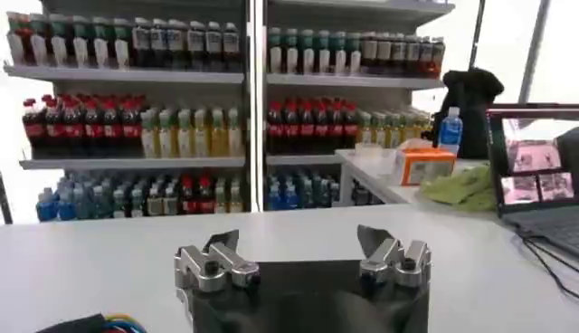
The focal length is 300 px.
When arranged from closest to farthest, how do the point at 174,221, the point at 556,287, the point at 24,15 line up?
the point at 556,287, the point at 174,221, the point at 24,15

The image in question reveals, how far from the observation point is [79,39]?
114.6cm

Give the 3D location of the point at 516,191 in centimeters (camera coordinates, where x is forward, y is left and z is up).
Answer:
(64.4, -48.5, -4.2)

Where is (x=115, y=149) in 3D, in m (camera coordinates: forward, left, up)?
(1.274, 0.762, 0.094)

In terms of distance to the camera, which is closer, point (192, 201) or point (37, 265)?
point (37, 265)

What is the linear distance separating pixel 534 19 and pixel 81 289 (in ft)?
9.338

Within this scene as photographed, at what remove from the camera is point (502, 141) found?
0.652 meters

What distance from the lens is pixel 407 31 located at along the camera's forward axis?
5.564ft

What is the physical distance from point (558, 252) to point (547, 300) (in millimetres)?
168

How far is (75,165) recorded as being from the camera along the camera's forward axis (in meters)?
1.213

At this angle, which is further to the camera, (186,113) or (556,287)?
(186,113)

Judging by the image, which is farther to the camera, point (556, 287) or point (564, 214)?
point (564, 214)

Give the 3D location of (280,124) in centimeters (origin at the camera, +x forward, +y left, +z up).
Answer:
(135.5, 5.9, 21.4)

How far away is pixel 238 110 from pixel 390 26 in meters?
0.987

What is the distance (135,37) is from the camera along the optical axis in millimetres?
1179

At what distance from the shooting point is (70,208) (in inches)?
49.83

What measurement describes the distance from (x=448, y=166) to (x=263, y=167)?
2.361 feet

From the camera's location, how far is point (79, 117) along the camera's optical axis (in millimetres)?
1207

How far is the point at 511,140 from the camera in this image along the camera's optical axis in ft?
2.159

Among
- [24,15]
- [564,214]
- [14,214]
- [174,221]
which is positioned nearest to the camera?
[174,221]

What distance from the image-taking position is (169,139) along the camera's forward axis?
1283mm

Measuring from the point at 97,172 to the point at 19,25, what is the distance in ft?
2.131

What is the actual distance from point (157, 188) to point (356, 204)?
3.115 feet
